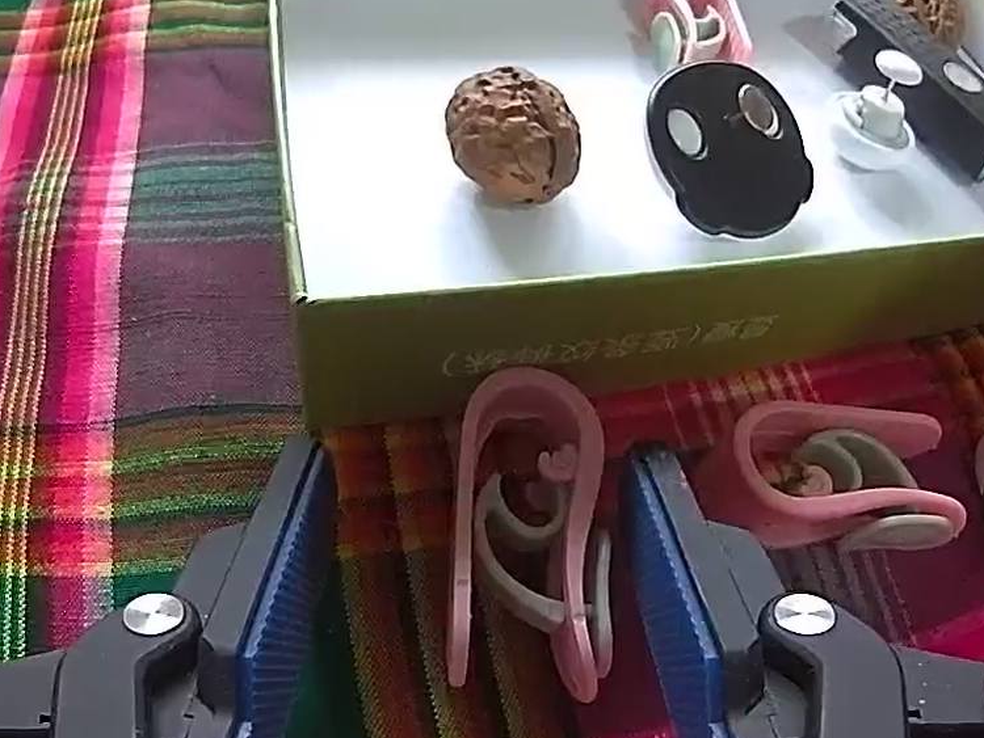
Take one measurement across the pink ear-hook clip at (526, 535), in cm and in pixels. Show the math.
True size ≈ 2.1 cm
Opposite edges: (453, 535), (593, 535)
Size in the image = 593 - 453 = 140 px
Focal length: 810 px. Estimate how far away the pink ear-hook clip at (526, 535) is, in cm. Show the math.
Depth = focal length * true size / size in the image = 810 * 2.1 / 140 = 12.2 cm
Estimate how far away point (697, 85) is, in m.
0.167
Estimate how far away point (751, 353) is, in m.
0.143
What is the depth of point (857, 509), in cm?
11.6
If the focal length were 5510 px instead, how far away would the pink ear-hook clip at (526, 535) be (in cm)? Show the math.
Depth = focal length * true size / size in the image = 5510 * 2.1 / 140 = 82.7 cm
